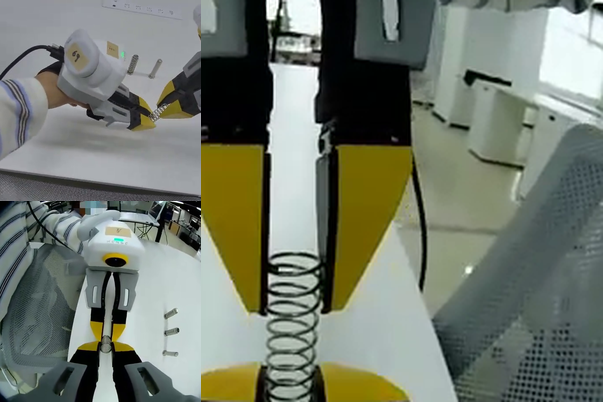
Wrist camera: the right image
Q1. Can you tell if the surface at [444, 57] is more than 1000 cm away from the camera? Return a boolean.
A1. false

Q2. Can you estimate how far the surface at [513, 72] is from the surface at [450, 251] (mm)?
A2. approx 2912 mm

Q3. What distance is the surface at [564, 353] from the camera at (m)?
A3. The depth is 0.197 m.

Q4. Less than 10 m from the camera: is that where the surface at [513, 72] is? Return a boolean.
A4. true

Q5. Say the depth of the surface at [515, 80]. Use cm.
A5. 410.9 cm or so.

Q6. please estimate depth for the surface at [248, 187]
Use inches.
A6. Estimated at 3.3 in.

